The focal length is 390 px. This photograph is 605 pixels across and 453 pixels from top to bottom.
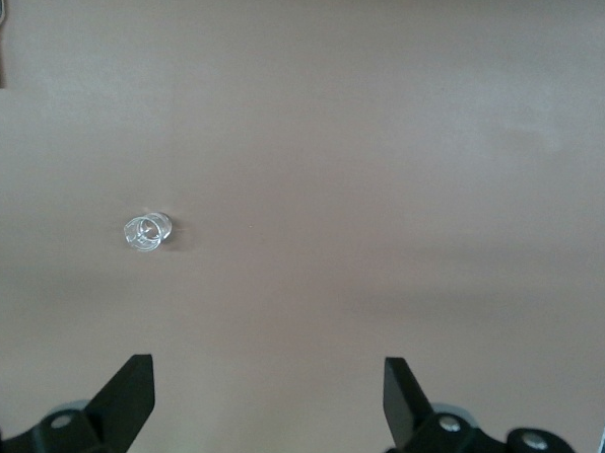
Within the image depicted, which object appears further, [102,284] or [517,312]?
[517,312]

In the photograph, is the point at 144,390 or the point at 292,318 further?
the point at 292,318

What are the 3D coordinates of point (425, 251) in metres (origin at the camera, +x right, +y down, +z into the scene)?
(0.192, 0.040, 0.614)

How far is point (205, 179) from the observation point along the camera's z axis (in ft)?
1.888

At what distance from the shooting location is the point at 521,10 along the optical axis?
1.804 feet

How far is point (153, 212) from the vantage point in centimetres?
58.2

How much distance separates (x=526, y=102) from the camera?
1.890ft

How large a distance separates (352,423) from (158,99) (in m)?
0.603

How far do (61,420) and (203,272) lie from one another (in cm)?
51.0

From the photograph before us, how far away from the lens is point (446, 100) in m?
0.570

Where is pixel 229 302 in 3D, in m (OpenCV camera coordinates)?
(-0.114, 0.119, 0.615)

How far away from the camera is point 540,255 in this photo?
0.625 meters

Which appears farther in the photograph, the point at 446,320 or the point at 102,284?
the point at 446,320

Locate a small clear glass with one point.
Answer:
(147,232)

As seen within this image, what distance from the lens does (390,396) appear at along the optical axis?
145 mm

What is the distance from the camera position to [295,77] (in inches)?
21.78

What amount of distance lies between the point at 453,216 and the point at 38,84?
63.3 centimetres

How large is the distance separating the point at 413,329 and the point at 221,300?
312mm
